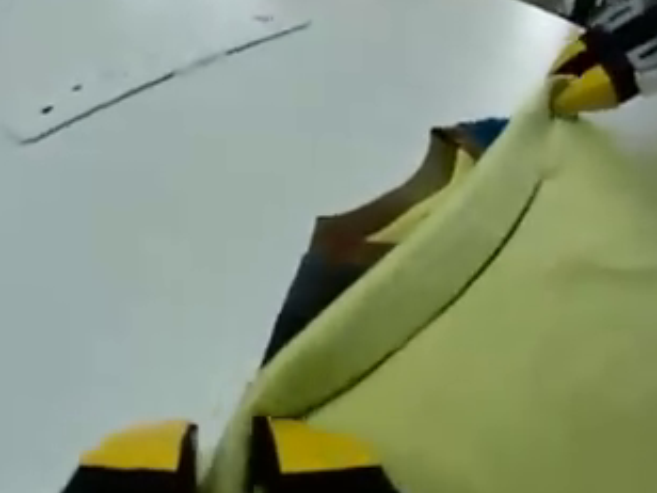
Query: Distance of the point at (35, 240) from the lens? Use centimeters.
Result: It's roughly 18.4cm from the lens.
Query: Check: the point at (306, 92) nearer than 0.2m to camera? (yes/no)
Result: No
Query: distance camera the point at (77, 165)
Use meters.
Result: 0.227m from the camera.
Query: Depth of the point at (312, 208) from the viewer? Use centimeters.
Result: It's roughly 22.0cm from the lens.
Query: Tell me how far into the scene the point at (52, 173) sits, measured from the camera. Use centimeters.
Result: Around 22.0cm.
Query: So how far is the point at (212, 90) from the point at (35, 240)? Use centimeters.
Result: Roughly 16.9cm in a straight line.
